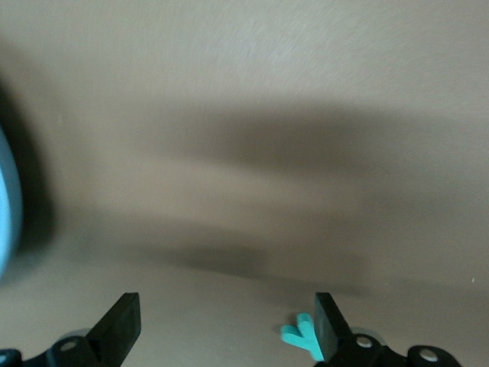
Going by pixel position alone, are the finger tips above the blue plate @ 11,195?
no

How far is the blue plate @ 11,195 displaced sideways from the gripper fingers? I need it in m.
left: 0.116

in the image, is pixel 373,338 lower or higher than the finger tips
lower

